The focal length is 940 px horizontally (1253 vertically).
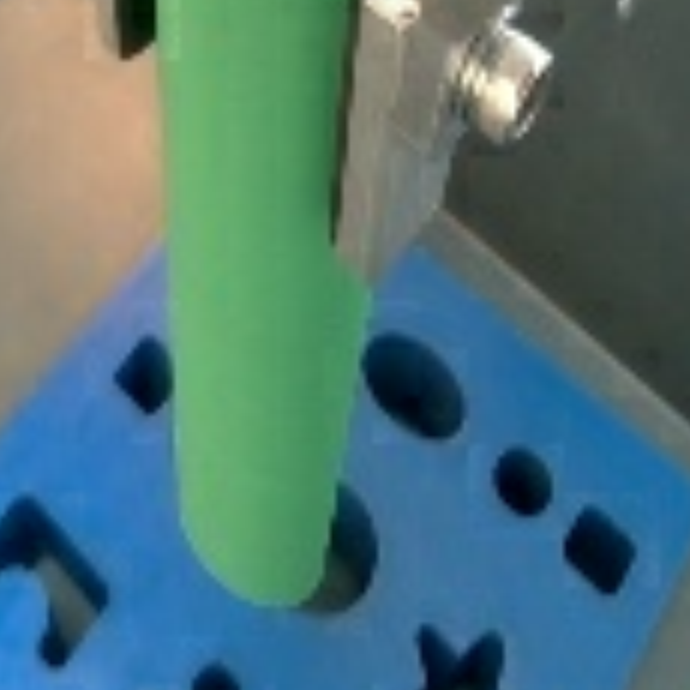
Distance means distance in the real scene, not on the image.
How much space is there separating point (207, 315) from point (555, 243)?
322 mm

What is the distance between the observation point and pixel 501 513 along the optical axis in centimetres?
37.2

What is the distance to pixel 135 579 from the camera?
0.35 m

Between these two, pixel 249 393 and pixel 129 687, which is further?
pixel 129 687

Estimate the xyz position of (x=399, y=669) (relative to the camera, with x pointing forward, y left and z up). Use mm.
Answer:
(344, -18, -87)

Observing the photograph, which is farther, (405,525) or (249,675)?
(405,525)

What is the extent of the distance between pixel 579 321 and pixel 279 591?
283mm

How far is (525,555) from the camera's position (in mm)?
366

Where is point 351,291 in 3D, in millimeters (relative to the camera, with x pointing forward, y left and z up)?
(159, -1, 7)

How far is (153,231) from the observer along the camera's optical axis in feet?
1.54

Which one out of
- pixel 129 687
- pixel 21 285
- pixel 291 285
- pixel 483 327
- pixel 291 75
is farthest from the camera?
pixel 21 285

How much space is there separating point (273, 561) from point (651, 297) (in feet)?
0.93

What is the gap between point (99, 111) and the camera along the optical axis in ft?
1.64

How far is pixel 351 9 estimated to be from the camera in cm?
12.1

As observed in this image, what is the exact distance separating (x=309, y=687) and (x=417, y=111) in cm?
24.8

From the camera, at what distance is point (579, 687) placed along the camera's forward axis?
348 millimetres

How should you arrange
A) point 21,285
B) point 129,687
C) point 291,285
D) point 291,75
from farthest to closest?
point 21,285
point 129,687
point 291,285
point 291,75

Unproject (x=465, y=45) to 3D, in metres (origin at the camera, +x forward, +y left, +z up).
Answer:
(0.113, -0.014, 0.027)

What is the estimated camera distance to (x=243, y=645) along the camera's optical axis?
34.1cm

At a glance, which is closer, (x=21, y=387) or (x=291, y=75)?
(x=291, y=75)

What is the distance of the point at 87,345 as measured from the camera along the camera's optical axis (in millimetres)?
383

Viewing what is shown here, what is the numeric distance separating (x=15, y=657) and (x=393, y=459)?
154 mm

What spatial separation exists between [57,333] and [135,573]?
13.1 cm
